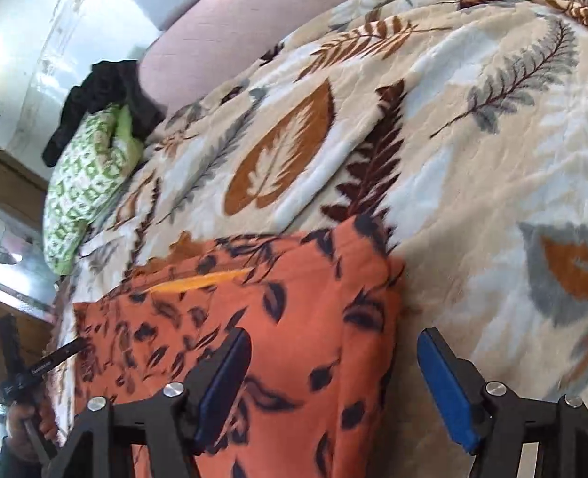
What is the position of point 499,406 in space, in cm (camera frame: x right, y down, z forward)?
(5.4, 4.6, 5.4)

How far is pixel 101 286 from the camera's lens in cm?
46.1

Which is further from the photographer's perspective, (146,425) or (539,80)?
(539,80)

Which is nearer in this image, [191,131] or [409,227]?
[409,227]

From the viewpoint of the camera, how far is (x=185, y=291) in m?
0.230

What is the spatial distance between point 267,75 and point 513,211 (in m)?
0.398

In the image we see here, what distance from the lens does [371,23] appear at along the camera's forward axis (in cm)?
31.1

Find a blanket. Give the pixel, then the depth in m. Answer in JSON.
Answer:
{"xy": [490, 156], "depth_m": 0.150}

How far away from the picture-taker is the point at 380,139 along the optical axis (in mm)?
215

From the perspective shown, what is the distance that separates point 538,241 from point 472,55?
0.654ft

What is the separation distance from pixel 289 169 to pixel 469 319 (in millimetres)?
207

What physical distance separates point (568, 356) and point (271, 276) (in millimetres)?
171

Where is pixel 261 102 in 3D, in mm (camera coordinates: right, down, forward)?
(-49, -188, 369)

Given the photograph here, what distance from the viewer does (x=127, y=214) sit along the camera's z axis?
503mm

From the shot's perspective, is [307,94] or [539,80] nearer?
[539,80]

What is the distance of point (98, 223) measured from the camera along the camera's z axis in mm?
635

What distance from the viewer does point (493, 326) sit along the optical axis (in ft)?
0.365

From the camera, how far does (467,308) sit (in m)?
0.123
